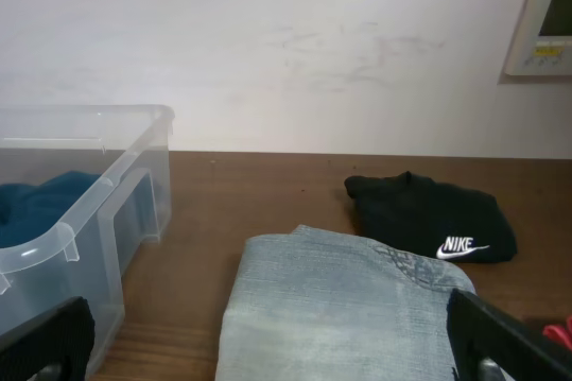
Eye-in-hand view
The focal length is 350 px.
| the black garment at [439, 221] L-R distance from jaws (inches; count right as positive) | 8 |
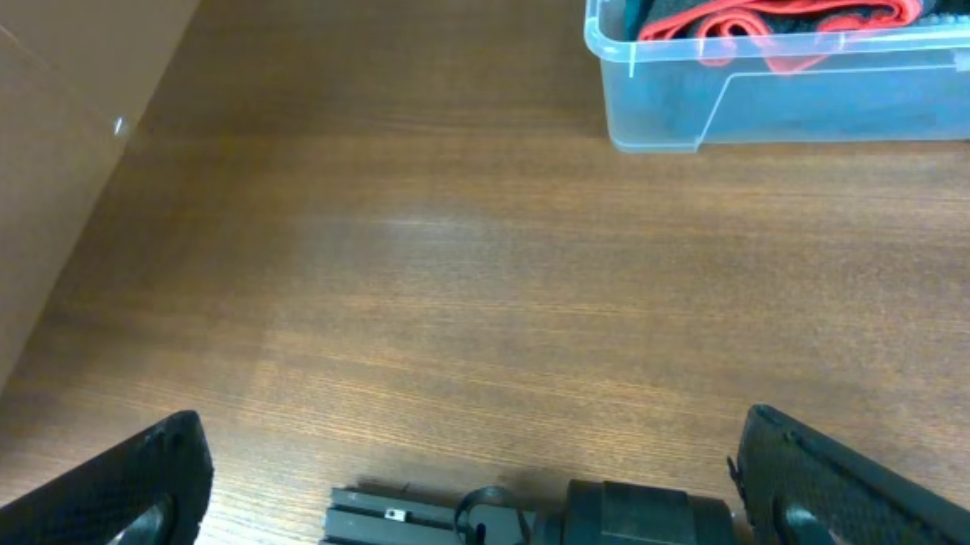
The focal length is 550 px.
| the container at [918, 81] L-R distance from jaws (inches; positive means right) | 12 |
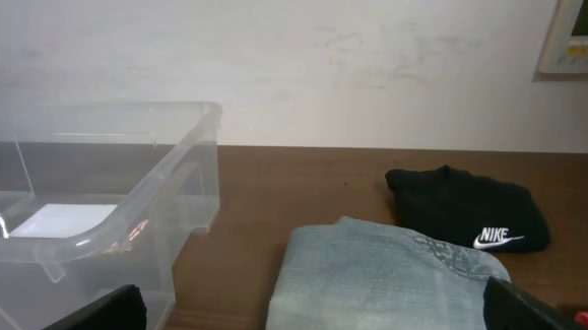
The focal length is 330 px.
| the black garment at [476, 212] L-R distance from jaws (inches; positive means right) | 8 |
